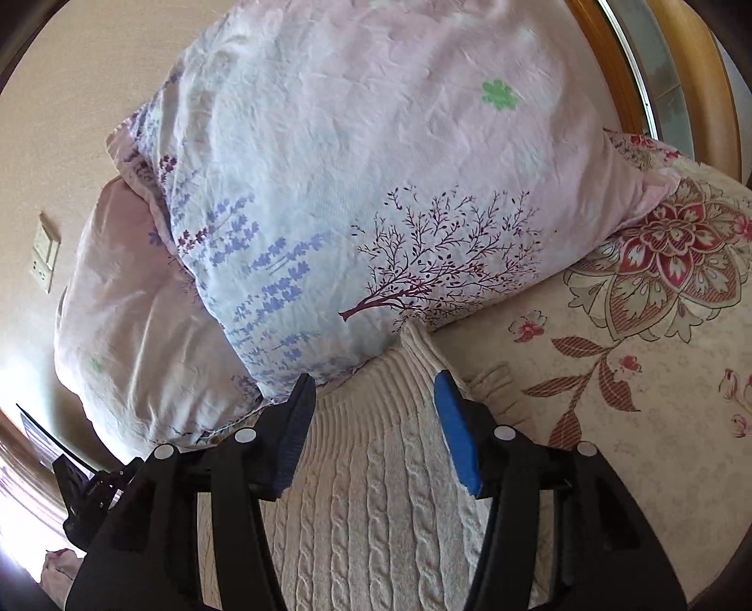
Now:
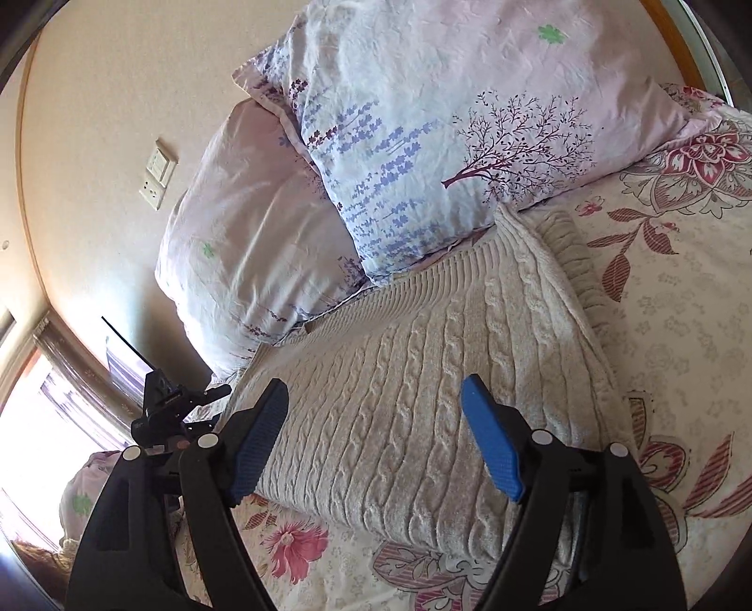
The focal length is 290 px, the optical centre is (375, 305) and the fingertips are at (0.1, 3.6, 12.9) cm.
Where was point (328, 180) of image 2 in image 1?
[204, 295]
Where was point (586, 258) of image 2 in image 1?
[527, 418]
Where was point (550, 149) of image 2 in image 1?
[484, 267]
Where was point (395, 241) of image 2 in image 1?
[290, 373]
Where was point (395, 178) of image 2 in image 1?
[281, 305]
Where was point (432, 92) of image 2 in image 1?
[324, 188]
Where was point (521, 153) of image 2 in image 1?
[445, 275]
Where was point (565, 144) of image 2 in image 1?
[505, 258]
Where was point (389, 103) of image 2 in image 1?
[267, 201]
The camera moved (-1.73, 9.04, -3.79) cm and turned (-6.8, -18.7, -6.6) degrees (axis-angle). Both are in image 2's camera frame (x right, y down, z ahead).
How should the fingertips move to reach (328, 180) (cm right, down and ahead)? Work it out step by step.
Same point in image 1: (204, 295)
Lens distortion: too large to triangulate
Depth ≈ 31.3 cm
Right of the camera ≈ -5.5 cm
Down from the camera ≈ -14.5 cm
Offset = (right, down, depth) − fingertips = (-5.5, -14.5, 31.3) − (0.1, 3.6, 12.9) = (-5.6, -18.1, 18.4) cm
If I closed now, would that point be between the fingertips? no
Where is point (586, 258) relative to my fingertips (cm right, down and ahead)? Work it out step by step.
Same point in image 1: (527, 418)
Lens distortion: too large to triangulate
Depth ≈ 14.4 cm
Right of the camera ≈ 13.2 cm
Down from the camera ≈ -2.9 cm
Offset = (right, down, depth) − fingertips = (13.2, -2.9, 14.4) − (0.1, 3.6, 12.9) = (13.1, -6.5, 1.5) cm
If I closed now, would that point be between the fingertips? no
